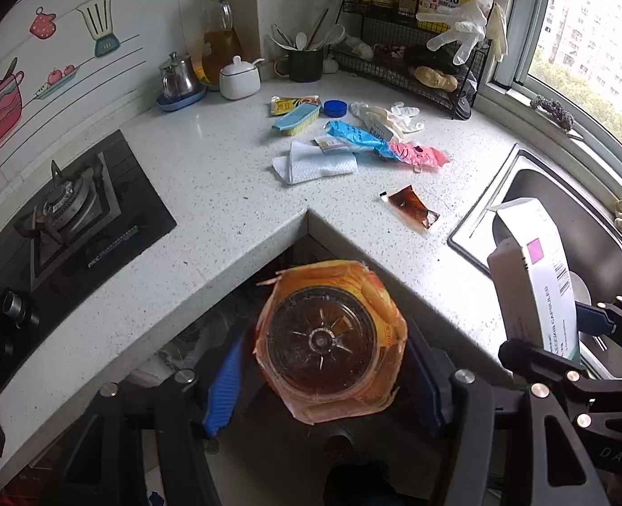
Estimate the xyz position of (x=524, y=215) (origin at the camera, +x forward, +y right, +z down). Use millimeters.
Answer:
(116, 117, -20)

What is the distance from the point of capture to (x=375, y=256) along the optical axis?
0.30 metres

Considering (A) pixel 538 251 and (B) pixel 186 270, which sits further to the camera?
(B) pixel 186 270

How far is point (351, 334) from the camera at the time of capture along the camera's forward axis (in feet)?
0.31

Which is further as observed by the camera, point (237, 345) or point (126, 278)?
point (126, 278)

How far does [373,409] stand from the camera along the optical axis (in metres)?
0.09

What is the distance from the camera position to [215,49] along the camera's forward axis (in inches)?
19.53

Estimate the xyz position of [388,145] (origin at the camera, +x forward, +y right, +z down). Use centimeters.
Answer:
(37.8, 11.5, -16.1)

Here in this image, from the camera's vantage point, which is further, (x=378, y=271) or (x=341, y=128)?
(x=341, y=128)

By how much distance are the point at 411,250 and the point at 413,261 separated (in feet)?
0.05

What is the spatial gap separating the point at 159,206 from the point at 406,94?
0.60 meters

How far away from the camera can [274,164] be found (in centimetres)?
37.8

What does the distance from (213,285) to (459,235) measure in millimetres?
304

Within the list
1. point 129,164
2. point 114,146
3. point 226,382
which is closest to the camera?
point 226,382

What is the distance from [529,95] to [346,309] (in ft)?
2.59

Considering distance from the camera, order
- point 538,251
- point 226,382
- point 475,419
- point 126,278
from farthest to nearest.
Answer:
point 126,278
point 538,251
point 226,382
point 475,419

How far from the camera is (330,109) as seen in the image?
46.2 cm

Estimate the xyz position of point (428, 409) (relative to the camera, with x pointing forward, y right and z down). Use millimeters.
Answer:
(66, 34, 47)

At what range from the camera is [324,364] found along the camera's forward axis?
0.304ft

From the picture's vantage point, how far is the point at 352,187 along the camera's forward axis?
36.3 centimetres

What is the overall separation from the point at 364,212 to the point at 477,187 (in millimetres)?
208

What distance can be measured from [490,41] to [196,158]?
663mm

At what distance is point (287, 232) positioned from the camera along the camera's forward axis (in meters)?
0.34
